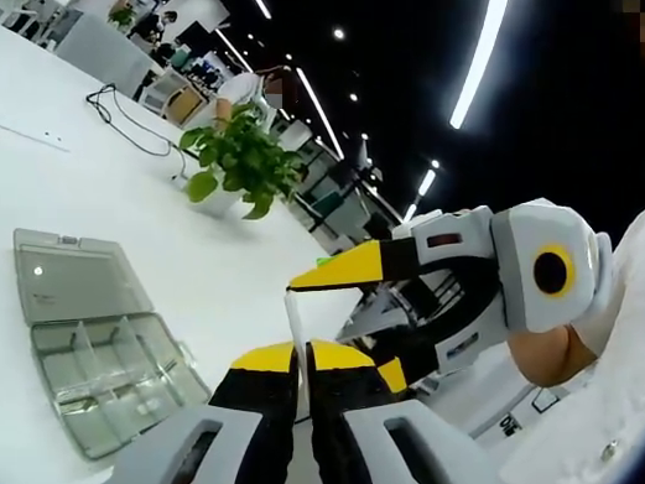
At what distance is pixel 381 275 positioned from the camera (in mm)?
129

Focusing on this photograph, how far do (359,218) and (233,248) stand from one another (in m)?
4.958

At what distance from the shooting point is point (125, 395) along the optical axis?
16.9cm

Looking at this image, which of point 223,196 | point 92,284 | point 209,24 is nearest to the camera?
point 92,284

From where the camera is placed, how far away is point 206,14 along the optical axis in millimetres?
3190

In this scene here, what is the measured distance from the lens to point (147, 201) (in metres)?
0.454

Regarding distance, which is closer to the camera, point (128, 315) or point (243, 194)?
point (128, 315)

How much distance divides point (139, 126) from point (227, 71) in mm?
5417

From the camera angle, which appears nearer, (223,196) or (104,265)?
(104,265)

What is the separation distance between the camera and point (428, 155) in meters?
4.017

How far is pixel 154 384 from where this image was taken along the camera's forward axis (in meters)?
0.210

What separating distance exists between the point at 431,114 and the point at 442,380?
3334 millimetres

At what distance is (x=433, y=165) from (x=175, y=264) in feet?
14.854

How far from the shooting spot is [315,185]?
209.21 inches

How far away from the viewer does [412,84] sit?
2920mm

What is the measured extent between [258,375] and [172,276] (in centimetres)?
37.4

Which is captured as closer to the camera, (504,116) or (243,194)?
(243,194)

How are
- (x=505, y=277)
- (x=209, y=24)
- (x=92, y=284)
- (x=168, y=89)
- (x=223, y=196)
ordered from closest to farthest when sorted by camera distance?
(x=505, y=277) < (x=92, y=284) < (x=223, y=196) < (x=168, y=89) < (x=209, y=24)

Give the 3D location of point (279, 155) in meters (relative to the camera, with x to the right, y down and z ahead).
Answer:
(-0.111, -0.225, 0.645)

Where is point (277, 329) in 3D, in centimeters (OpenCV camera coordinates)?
(-9.4, 19.2, 53.9)

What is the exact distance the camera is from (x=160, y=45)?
7.500 ft

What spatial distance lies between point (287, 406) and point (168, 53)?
4.055m

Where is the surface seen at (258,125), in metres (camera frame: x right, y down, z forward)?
(-0.172, -0.317, 0.646)
